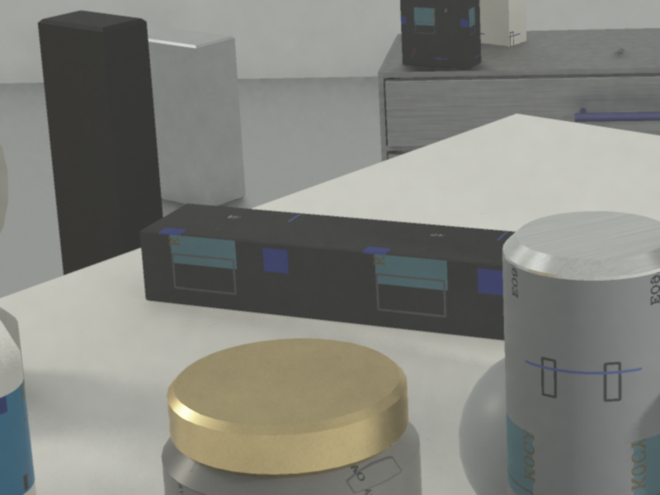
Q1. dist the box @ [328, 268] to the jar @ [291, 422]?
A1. Approximately 37.4 centimeters.

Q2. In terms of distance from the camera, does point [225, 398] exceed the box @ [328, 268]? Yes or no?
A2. No.

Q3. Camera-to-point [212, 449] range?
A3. Approximately 47.5 centimeters.

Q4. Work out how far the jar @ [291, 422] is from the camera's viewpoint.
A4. Approximately 47.0 centimeters.

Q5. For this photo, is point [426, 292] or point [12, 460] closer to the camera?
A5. Point [12, 460].

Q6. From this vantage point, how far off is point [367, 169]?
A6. Approximately 109.8 centimeters.

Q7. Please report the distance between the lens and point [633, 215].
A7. Approximately 54.0 centimeters.

